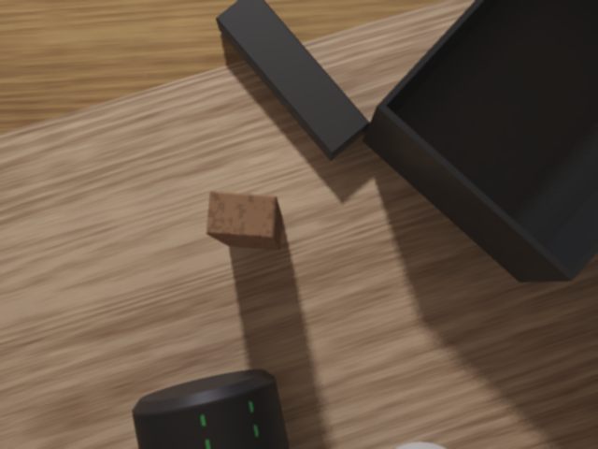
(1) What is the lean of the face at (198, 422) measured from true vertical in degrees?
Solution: 87°
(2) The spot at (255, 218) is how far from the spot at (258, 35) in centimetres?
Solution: 11.8 cm
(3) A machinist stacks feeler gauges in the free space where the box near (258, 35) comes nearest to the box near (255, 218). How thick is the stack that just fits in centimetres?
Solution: 3.8 cm
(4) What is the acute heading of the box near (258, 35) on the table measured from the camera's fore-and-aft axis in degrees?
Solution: 36°
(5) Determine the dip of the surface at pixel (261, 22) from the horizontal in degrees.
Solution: 0°
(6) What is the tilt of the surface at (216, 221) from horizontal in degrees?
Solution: 0°
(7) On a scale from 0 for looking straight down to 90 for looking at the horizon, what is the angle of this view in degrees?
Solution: 5°
